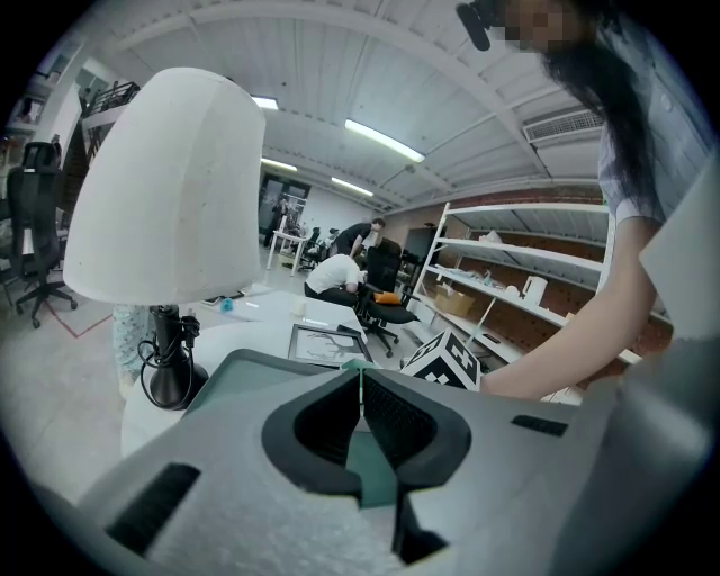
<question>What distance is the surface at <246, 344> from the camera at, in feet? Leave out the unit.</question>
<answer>1.0</answer>
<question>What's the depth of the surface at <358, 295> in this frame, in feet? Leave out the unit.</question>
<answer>6.3</answer>
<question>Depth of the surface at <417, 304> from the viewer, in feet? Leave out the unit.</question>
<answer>10.7</answer>
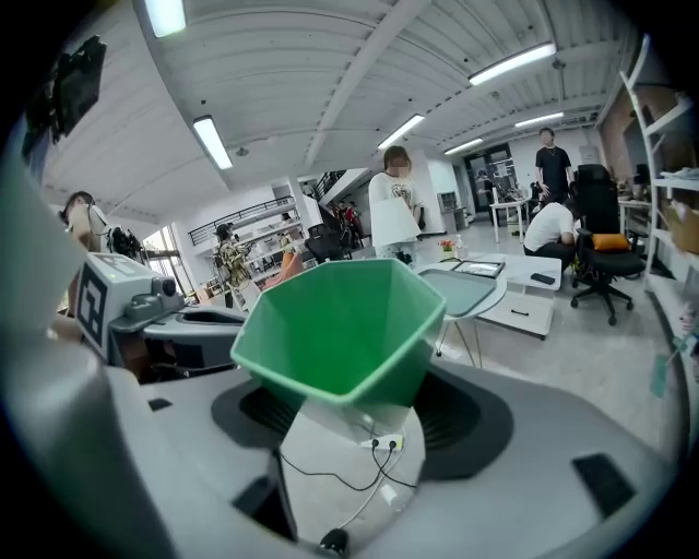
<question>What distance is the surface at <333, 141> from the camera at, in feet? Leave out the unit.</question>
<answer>9.3</answer>
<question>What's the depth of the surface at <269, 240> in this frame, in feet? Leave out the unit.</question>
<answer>10.6</answer>
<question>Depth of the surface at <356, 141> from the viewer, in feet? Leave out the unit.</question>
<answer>10.1</answer>
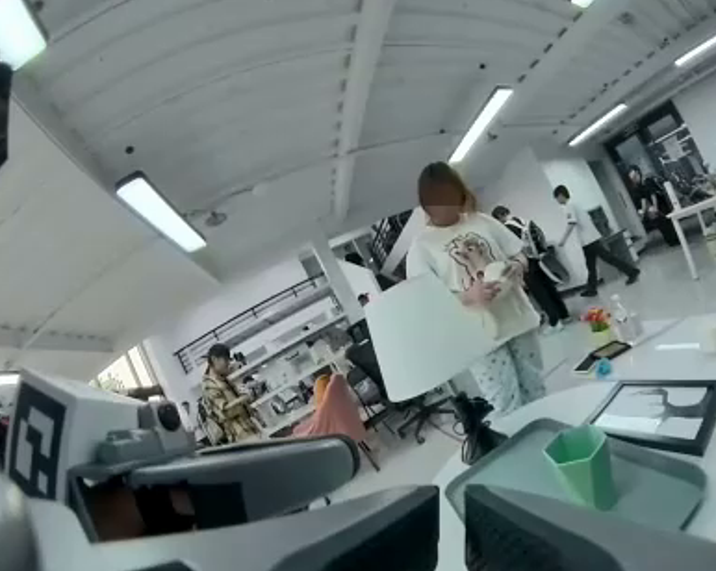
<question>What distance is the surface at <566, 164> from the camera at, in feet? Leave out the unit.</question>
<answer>13.9</answer>
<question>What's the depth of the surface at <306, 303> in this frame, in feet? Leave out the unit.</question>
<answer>12.9</answer>
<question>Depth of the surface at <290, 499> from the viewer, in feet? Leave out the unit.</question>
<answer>0.3</answer>
